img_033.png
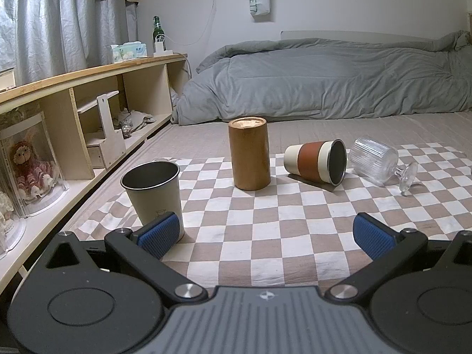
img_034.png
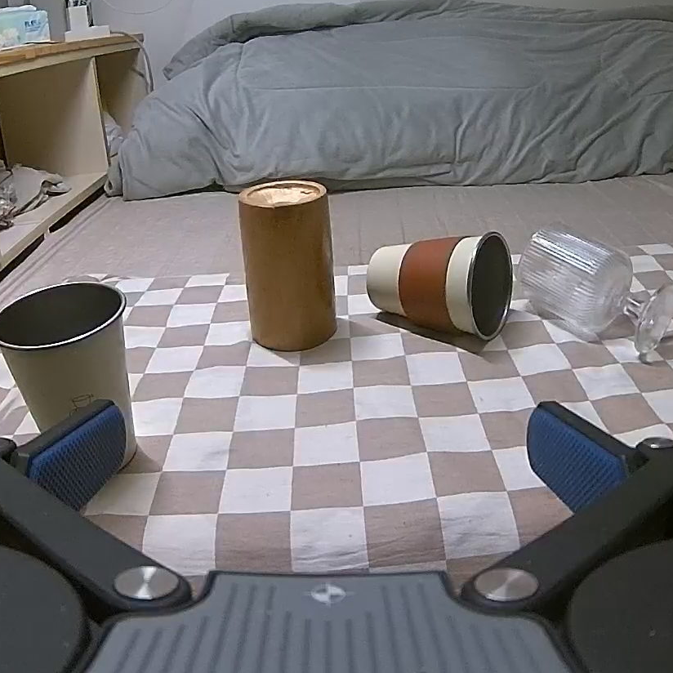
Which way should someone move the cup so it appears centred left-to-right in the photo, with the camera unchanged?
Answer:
Left.
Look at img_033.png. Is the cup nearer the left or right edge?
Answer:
Right.
